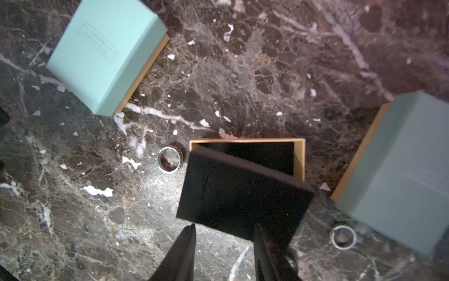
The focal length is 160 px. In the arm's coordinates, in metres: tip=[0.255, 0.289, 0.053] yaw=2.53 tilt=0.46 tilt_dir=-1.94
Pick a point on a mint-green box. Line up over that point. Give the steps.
Mint-green box: at (401, 170)
Where the gripper would land: (223, 232)
Error right in the picture ≈ 0.104 m
Error up in the picture ≈ 0.038 m
Picture right, in the arm's axes = (cos(yaw), sin(yaw)) = (cos(2.53), sin(2.53)) = (-0.819, 0.574)
Picture up, in the arm's axes = (-sin(yaw), cos(yaw)) = (-0.574, -0.819)
Move = error right × picture right + error up × picture up = 0.104 × (-0.819, 0.574) + 0.038 × (-0.574, -0.819) = (-0.107, 0.029) m
New position = tip + move = (0.255, 0.289) + (-0.107, 0.029) = (0.148, 0.318) m
Distance to move = √((-0.107)² + 0.029²) = 0.111 m
Lined up before the move (within 0.02 m)? 0.111 ≥ 0.02, so no
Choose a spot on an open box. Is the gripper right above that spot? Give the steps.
Open box: at (299, 156)
Where the gripper would land: (223, 232)
Error right in the picture ≈ 0.051 m
Error up in the picture ≈ 0.043 m
Picture right, in the arm's axes = (cos(yaw), sin(yaw)) = (cos(2.53), sin(2.53)) = (-0.819, 0.574)
Picture up, in the arm's axes = (-sin(yaw), cos(yaw)) = (-0.574, -0.819)
Move = error right × picture right + error up × picture up = 0.051 × (-0.819, 0.574) + 0.043 × (-0.574, -0.819) = (-0.066, -0.006) m
New position = tip + move = (0.255, 0.289) + (-0.066, -0.006) = (0.189, 0.283) m
Distance to move = √((-0.066)² + (-0.006)²) = 0.066 m
Lined up (within 0.02 m)? 0.066 ≥ 0.02, so no
